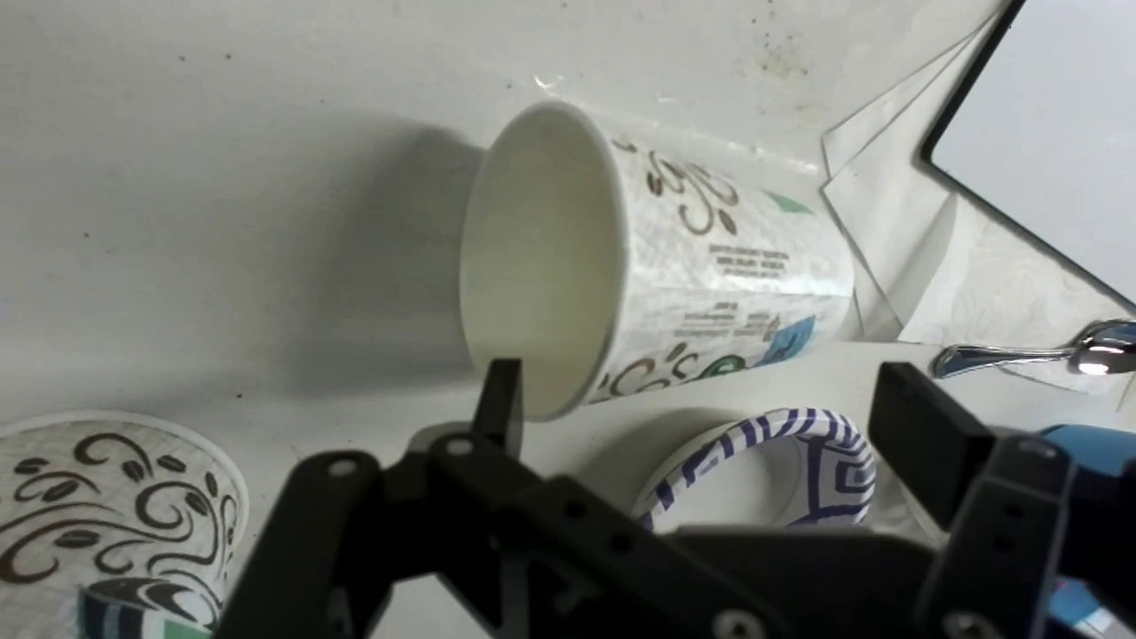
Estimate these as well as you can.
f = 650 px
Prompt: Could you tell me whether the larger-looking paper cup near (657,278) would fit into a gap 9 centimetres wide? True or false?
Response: True.

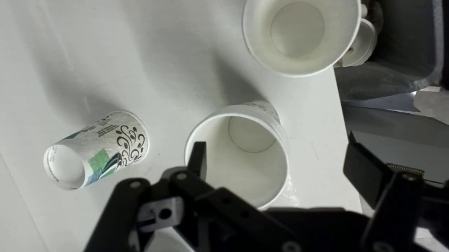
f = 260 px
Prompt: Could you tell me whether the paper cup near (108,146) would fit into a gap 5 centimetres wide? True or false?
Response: False.

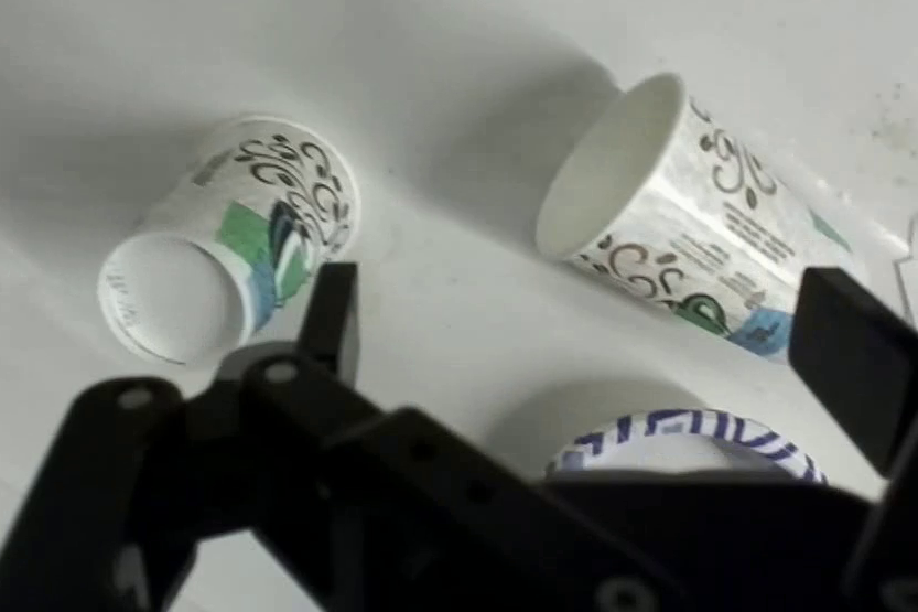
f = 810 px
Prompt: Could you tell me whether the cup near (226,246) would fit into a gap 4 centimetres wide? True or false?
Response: False.

